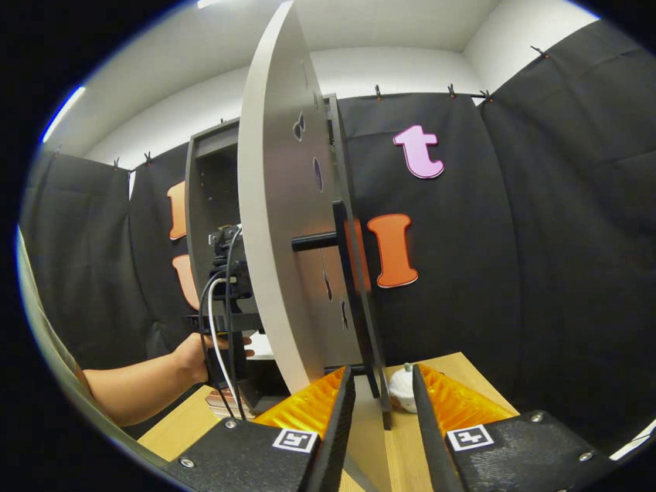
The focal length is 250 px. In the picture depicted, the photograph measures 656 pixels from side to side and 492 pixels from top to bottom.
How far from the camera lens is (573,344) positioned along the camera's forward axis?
0.51 meters

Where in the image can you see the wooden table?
(419,468)

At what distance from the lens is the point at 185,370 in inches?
11.49

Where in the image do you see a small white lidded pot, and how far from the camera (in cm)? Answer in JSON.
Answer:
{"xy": [399, 385], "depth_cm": 49.0}

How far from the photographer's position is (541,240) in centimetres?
72.5

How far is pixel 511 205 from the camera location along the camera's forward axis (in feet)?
2.81

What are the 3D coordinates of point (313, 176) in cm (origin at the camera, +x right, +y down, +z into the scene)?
(-1.7, -8.0, 24.2)

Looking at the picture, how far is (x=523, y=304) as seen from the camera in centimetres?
82.2

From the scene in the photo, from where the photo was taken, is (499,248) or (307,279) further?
(499,248)

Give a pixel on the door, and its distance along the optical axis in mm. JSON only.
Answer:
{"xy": [270, 226], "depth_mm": 116}

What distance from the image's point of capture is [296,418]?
7.9 cm

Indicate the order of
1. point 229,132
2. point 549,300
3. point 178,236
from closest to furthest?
1. point 229,132
2. point 549,300
3. point 178,236

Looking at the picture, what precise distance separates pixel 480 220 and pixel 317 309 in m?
0.93

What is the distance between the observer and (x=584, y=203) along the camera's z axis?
0.50 m

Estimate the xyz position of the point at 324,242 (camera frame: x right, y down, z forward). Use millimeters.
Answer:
(-2, -2, 141)

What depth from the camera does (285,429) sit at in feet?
0.22

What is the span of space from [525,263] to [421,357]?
0.65 metres

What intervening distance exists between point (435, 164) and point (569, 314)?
0.90 metres

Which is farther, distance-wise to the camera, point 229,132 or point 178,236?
point 178,236

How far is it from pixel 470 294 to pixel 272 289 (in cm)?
95.9
